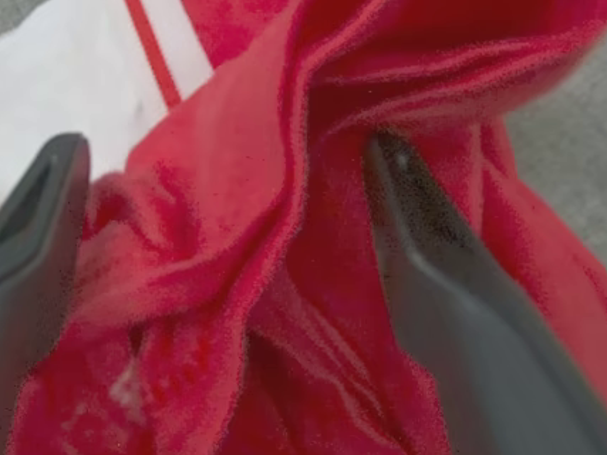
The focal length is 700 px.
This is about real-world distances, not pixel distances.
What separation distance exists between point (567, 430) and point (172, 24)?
102 mm

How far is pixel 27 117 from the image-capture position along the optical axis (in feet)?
0.473

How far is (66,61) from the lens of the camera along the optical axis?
143mm

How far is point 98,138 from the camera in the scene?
0.141m

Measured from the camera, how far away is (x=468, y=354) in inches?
3.09

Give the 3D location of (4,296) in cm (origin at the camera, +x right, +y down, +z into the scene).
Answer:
(-3.3, 0.8, 7.6)

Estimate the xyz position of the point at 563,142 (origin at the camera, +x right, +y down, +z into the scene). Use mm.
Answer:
(54, -18, 152)

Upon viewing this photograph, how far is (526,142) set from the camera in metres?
0.153

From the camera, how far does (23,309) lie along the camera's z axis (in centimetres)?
7.9

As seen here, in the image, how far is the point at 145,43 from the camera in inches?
5.44

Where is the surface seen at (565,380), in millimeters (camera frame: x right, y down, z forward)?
(25, 14, 74)

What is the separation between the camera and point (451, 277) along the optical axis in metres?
0.083

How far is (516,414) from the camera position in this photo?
73mm
